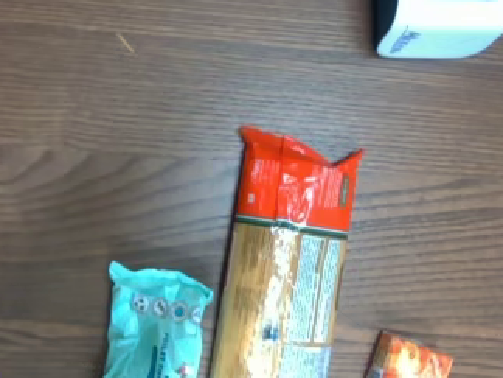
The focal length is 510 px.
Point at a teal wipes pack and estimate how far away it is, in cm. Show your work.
Location: (160, 301)
Opposite edges: (109, 354), (198, 367)
Span in pixels = sqrt((198 - 109)**2 + (367 - 354)**2) = 90 px
Actual span ~ 6.2 cm
Depth = focal length * actual span / span in pixels = 510 * 6.2 / 90 = 35.1 cm
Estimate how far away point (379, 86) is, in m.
0.401
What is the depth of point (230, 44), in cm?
38.3
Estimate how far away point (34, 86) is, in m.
0.362
